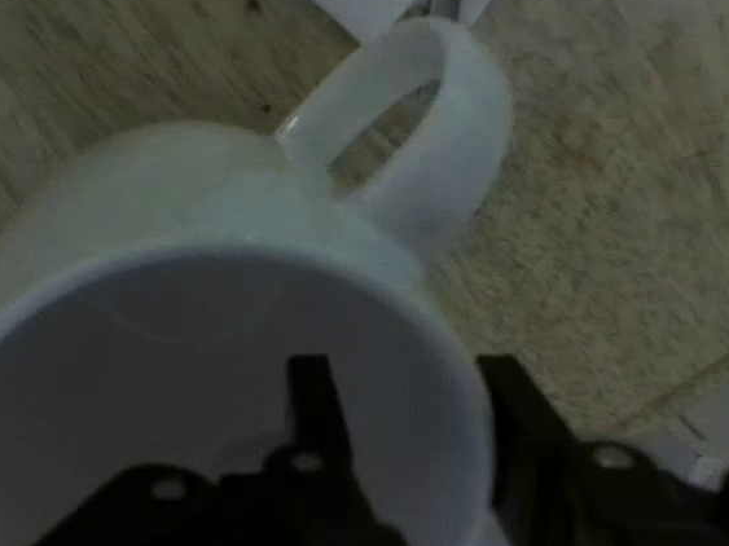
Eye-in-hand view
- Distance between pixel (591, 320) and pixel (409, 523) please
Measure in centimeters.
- Best guess: 12.7 cm.
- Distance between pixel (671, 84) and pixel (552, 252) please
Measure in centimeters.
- Best guess: 5.2 cm.
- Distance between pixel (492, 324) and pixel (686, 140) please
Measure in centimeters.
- Best guess: 7.0 cm.
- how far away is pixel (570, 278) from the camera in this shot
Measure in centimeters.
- The camera is 27.9 cm from pixel (570, 278).
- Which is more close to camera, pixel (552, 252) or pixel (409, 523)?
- It looks like pixel (409, 523) is nearer.
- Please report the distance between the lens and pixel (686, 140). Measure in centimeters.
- Roughly 26.9 cm.
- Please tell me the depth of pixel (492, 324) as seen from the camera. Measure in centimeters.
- 28.0 cm, roughly.
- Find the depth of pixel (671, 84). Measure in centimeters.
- Its depth is about 26.1 cm.
